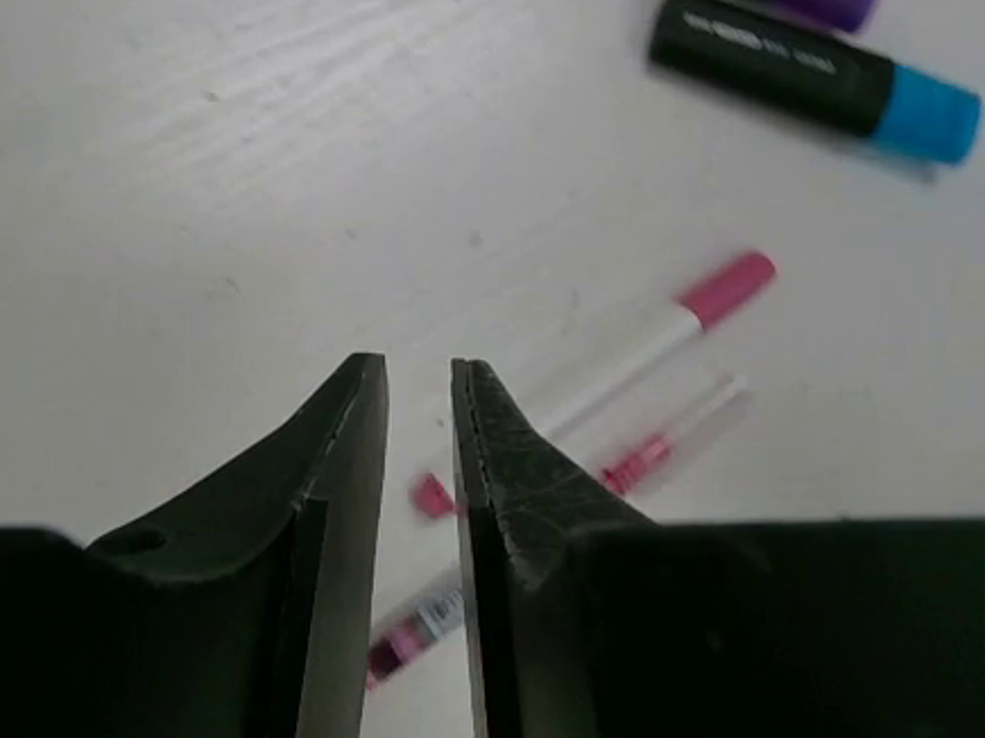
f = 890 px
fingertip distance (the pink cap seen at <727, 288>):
14.1cm
